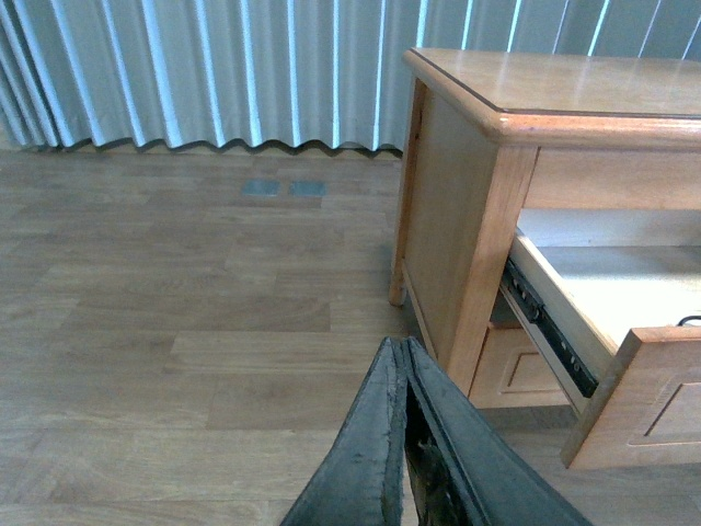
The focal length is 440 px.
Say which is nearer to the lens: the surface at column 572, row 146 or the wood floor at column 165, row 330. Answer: surface at column 572, row 146
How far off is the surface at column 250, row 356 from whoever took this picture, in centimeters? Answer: 82.9
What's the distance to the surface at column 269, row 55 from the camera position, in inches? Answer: 62.9
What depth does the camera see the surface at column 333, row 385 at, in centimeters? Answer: 77.9
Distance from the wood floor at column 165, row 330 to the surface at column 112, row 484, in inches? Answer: 13.0
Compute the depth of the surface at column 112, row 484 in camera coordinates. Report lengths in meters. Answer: 0.609
